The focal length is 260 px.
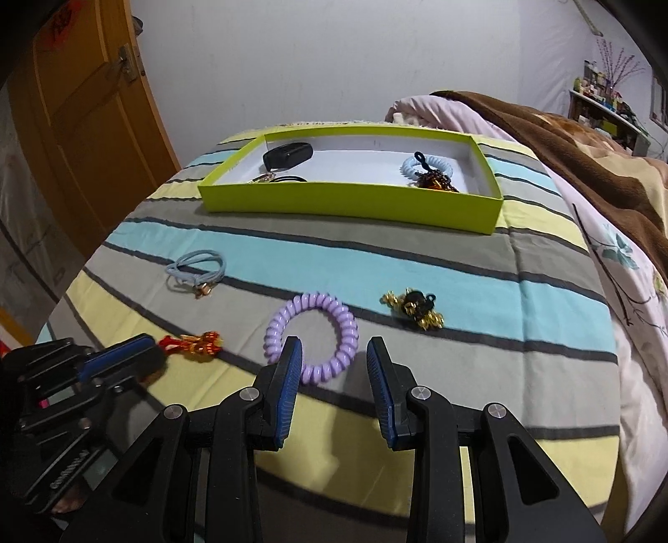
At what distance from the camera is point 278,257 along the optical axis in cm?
18.7

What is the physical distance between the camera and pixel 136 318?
16.7cm

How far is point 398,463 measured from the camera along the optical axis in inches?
3.66

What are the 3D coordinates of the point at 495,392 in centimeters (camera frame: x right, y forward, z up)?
(8.4, 10.5, -5.8)

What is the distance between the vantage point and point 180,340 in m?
0.14

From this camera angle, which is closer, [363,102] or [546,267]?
[546,267]

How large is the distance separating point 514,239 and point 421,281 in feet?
0.31

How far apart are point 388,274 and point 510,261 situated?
0.309ft

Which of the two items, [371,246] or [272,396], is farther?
[371,246]

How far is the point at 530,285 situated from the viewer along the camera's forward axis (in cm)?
13.7

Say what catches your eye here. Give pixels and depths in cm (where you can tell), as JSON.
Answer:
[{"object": "lime-green box", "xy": [347, 205], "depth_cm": 19.5}, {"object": "blue cord bracelet", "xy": [196, 265]}, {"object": "purple coil band", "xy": [313, 330]}, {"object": "light blue coil", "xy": [426, 165], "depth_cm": 20.1}, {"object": "brown blanket", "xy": [585, 159]}, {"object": "gold-and-black charm", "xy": [416, 309], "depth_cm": 13.3}]

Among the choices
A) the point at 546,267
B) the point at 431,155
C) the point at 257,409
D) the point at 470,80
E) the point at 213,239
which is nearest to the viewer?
the point at 257,409

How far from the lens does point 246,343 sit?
5.68 inches

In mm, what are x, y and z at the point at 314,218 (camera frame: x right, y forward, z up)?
(-16, 210, 52)

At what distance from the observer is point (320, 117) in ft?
3.67

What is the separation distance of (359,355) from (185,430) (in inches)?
3.67

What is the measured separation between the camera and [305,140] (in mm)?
305

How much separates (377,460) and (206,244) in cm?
21.3
